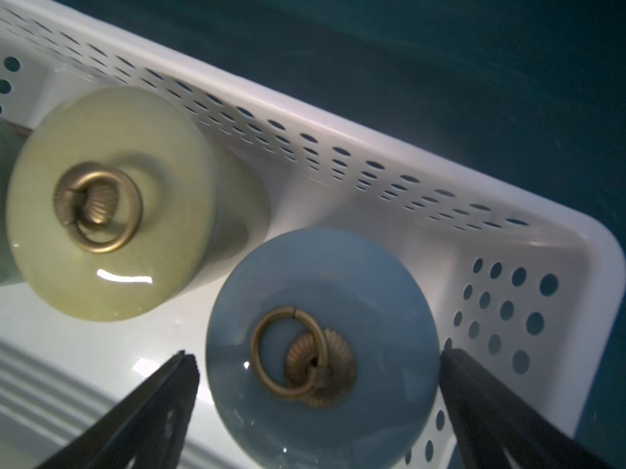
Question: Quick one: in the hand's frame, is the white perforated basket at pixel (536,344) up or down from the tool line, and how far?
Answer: 0.5 cm up.

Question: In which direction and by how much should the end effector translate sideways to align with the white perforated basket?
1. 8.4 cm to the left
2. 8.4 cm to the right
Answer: 2

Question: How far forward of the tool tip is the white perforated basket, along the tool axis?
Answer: 0.9 cm.

